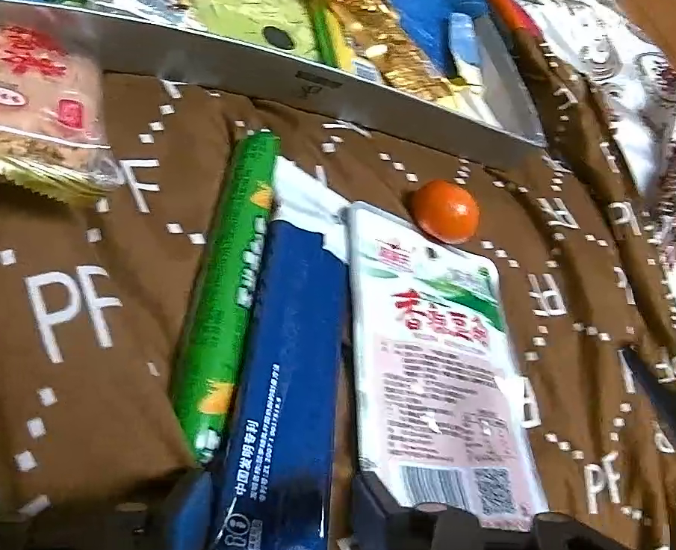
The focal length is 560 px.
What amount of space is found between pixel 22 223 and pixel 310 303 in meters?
0.103

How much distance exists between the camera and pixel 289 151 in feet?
0.797

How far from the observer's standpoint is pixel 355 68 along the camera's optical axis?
0.943 feet

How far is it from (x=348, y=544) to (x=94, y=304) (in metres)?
0.113

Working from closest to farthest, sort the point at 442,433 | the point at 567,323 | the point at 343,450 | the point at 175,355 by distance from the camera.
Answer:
the point at 175,355 → the point at 343,450 → the point at 442,433 → the point at 567,323

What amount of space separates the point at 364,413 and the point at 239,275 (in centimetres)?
6.6

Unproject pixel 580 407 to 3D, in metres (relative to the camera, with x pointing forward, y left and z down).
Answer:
(0.274, -0.133, 0.067)

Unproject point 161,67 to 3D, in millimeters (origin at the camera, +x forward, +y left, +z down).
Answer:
(217, 72, -90)

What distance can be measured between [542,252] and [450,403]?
14.4 cm

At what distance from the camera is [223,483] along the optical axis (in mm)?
147

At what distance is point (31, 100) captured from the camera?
13.8 centimetres

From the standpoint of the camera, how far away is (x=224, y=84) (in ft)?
0.775

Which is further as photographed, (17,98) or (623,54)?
(623,54)

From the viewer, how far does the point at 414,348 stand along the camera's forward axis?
0.223 meters

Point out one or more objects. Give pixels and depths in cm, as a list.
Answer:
- grey box [205,50]: 21.6 cm
- blue sachet [280,401]: 17.2 cm
- brown PF blanket [71,311]: 14.2 cm
- green sausage stick [228,289]: 18.1 cm

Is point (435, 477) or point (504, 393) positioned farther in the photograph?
point (504, 393)

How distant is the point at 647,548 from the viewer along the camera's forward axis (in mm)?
243

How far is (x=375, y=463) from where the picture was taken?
186 millimetres
